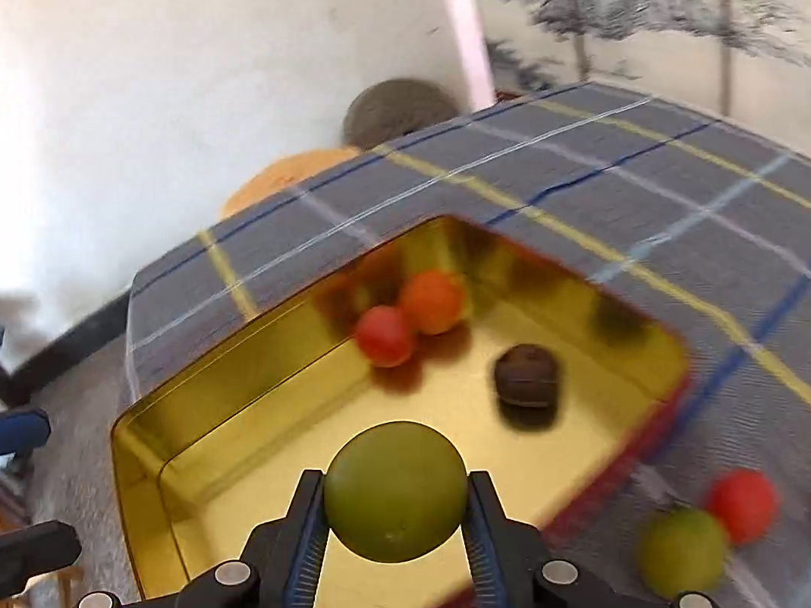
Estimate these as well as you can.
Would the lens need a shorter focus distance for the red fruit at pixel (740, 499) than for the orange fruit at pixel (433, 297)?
Yes
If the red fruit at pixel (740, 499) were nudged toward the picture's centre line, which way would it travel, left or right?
Left
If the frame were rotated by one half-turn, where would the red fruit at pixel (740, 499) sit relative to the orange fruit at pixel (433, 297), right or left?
Left
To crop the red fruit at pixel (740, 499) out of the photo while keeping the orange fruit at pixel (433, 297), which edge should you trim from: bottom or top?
Bottom
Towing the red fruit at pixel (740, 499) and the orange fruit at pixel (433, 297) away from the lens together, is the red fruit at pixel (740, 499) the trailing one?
Yes
